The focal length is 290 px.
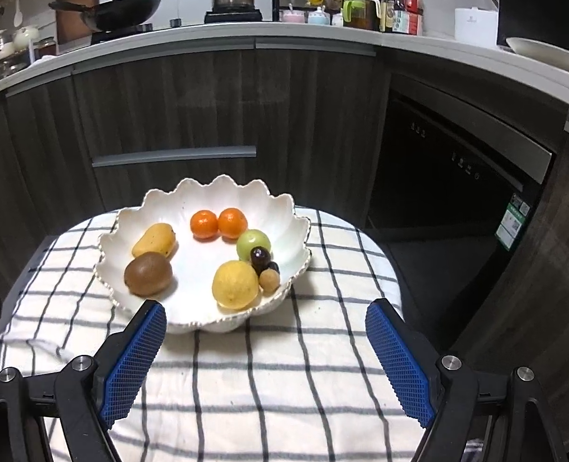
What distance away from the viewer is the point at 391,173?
83.7cm

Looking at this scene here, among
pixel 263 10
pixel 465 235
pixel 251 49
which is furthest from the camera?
pixel 263 10

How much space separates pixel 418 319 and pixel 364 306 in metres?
0.45

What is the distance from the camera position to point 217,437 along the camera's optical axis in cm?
22.6

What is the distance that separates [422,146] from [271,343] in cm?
58.3

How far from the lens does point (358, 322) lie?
0.34 metres

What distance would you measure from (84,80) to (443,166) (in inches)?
40.99

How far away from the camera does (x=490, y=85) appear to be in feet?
1.21

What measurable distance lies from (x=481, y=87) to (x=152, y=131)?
89.5 centimetres

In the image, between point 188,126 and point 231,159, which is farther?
point 231,159

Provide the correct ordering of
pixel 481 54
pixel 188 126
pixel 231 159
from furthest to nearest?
pixel 231 159 > pixel 188 126 > pixel 481 54

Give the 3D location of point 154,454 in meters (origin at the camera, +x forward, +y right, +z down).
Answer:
(0.199, -0.119, 0.217)

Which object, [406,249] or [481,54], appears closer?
[481,54]

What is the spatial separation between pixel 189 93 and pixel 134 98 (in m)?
0.18

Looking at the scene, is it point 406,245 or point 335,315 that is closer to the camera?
point 335,315

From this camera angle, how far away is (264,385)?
27.8cm

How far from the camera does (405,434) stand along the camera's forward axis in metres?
0.23

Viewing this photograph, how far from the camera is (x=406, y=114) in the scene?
2.291ft

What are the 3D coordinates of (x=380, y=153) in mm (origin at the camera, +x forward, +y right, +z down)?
(901, 318, -252)

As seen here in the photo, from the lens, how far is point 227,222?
0.43 meters

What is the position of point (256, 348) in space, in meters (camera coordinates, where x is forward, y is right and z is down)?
(0.315, -0.031, 0.134)

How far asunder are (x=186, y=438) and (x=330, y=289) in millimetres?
259

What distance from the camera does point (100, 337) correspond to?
298 mm
